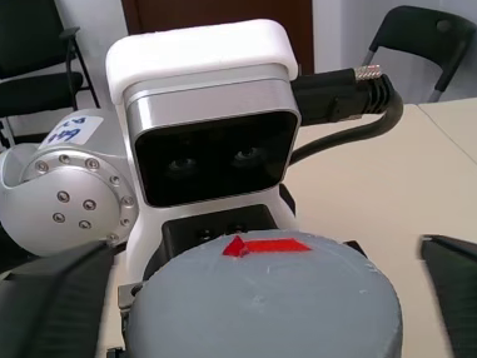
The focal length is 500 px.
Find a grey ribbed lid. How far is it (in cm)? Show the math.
Position in the image: (266, 353)
Edge pixels: (129, 342), (401, 342)
Apparent span = 401 - 129 = 272 px
Physical span: about 4.4 cm
Distance from the camera = focal length * physical span / apparent span = 500 * 4.4 / 272 = 8.1 cm
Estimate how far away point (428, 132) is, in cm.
61.5
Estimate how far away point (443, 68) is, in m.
1.21
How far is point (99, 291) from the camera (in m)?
0.09
